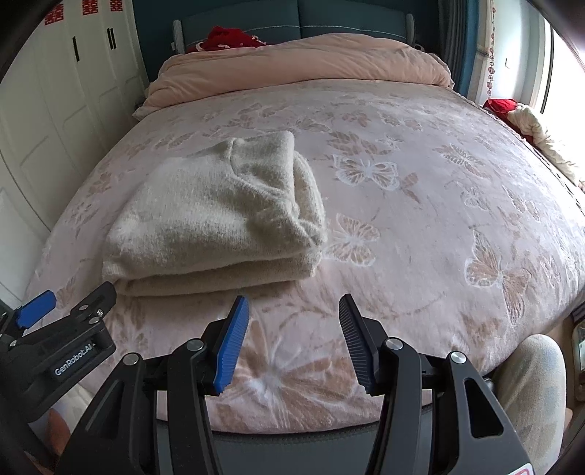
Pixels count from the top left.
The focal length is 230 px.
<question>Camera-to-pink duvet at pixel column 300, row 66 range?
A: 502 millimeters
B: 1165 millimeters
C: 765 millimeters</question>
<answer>C</answer>
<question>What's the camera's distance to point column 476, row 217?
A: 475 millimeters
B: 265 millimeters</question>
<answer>B</answer>
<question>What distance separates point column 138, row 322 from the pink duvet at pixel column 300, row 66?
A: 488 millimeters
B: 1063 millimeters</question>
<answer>B</answer>
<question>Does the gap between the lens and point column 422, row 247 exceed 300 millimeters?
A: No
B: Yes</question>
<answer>A</answer>
